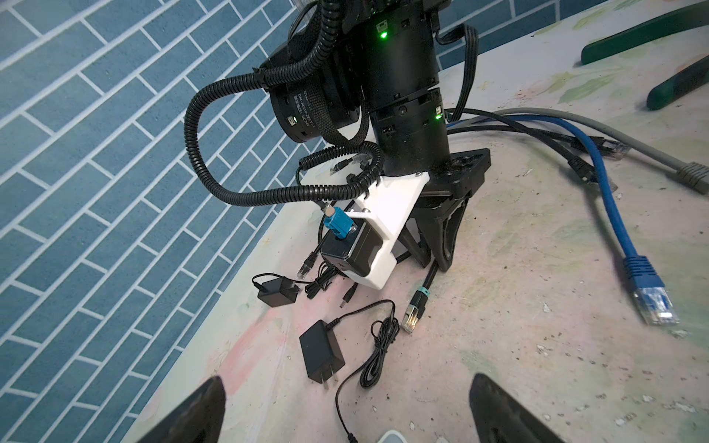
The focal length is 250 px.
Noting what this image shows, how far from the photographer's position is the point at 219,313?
0.487m

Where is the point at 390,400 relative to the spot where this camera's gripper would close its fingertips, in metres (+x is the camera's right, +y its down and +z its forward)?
(0.042, 0.081, 0.128)

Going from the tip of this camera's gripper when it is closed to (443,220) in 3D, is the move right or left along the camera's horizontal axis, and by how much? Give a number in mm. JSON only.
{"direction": "right", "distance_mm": 84}

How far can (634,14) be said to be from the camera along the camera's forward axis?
318 mm

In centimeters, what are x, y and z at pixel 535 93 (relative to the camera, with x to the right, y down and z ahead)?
(25.8, -18.9, 33.7)

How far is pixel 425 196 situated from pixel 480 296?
0.331 feet

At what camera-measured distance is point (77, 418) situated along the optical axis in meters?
0.416

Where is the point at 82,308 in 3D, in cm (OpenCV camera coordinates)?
(-43.4, 10.0, 40.9)

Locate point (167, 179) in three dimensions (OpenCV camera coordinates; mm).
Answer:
(-336, -111, 471)

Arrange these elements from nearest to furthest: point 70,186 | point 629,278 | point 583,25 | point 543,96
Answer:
1. point 629,278
2. point 543,96
3. point 583,25
4. point 70,186

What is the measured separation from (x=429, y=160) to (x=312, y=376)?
223 mm

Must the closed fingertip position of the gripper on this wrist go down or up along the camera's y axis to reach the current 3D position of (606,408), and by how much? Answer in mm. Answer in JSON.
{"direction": "down", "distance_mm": 43}

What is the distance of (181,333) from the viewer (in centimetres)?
51.3

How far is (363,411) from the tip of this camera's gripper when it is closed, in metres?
0.166

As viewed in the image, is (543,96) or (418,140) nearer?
(418,140)

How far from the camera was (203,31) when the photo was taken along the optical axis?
19.15 inches

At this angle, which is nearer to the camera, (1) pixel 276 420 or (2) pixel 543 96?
(1) pixel 276 420

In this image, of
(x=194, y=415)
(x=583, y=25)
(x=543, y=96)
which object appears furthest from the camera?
(x=583, y=25)

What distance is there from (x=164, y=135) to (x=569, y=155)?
0.603 m

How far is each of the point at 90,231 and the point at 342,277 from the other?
422 mm

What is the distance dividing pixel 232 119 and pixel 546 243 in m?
0.585

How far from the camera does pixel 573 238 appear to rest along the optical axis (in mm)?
212

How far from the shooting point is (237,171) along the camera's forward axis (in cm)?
55.7

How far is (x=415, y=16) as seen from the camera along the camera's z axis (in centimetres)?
16.2

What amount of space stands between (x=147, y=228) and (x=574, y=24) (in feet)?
2.513

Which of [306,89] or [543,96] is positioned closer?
[306,89]

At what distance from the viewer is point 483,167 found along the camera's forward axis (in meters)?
0.199
